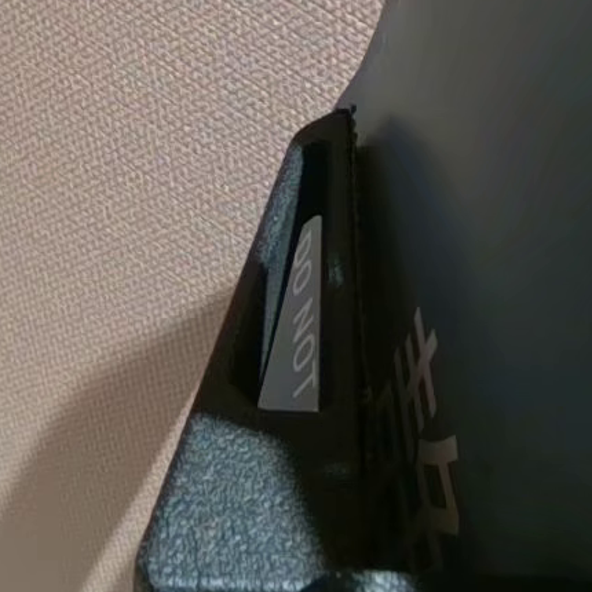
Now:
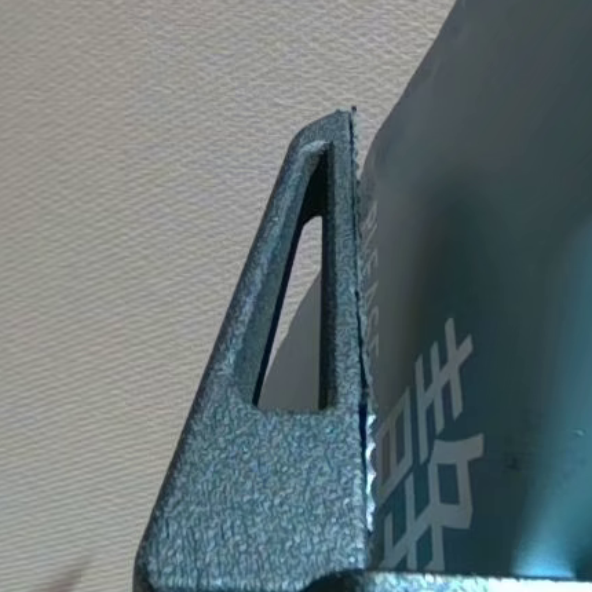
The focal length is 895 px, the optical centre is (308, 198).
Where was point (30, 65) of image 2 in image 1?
out of view
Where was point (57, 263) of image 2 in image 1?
out of view
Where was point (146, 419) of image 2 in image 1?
out of view
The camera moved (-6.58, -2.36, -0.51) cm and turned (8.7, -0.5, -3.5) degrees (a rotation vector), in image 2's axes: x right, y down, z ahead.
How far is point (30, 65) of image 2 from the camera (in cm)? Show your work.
Same point in image 1: out of view, so can't triangulate
Depth by eye ~ 19.5 cm
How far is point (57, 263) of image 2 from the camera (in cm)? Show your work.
Same point in image 1: out of view, so can't triangulate
Depth by eye ~ 20.4 cm
